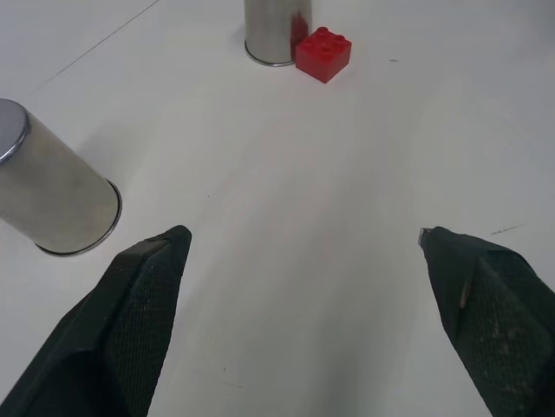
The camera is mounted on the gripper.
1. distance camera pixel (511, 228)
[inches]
8.0
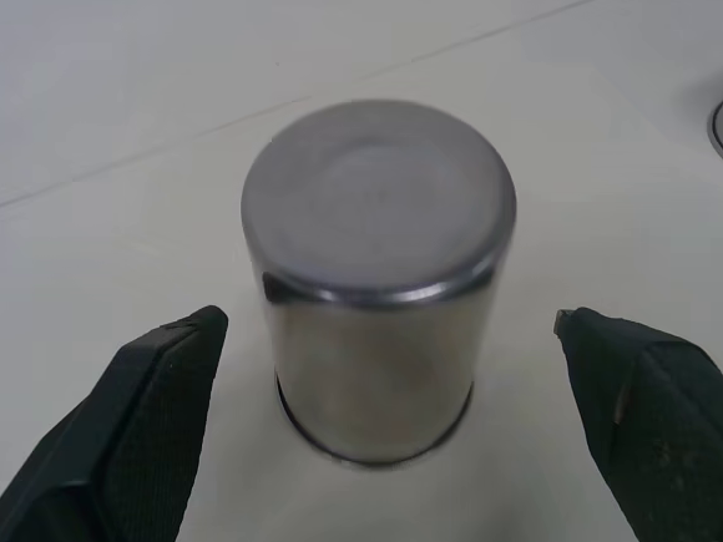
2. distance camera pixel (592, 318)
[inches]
3.4
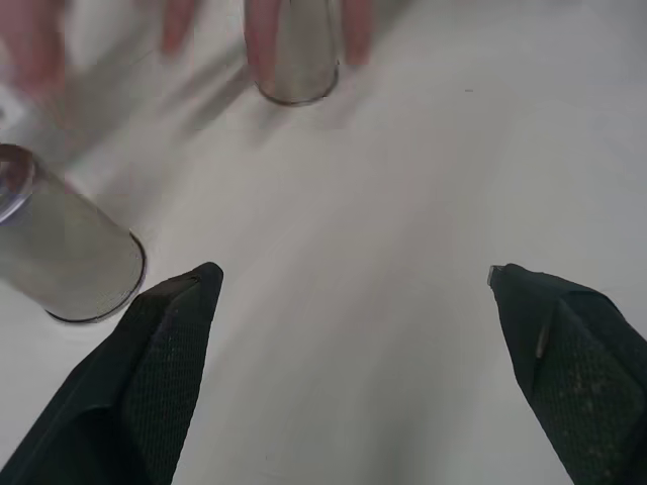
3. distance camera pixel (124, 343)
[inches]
2.5
